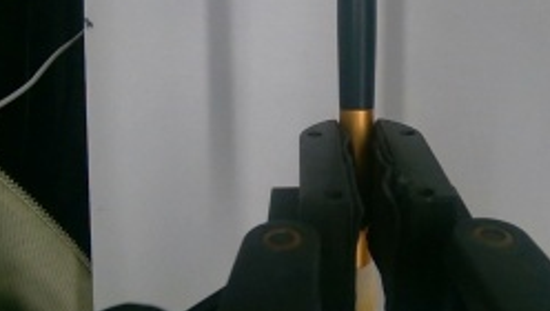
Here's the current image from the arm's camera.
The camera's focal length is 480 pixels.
Q1. please estimate depth for point column 342, row 258
Give it in inches. Just the number.
A1. 3.0

Q2. Work out how far point column 342, row 258 is from point column 72, row 283. Give it in inches. Just the number.
A2. 8.7

Q3. Could you tell me how far apart point column 154, row 194 and point column 245, row 56 really are? Give it in inches. Just the number.
A3. 2.4

Q4. I'd like the distance from the camera to point column 480, row 129. Give it in inches. Just the number.
A4. 7.0

Q5. Point column 480, row 129 to point column 87, row 287, how far? Give it in inches. Just the number.
A5. 8.2

Q6. Please compare point column 87, row 287 and point column 154, row 194 and say which is nearer to the camera.
A6. point column 154, row 194

Q7. Depth estimate for point column 520, row 205, please. Give it in inches. Just the number.
A7. 7.1

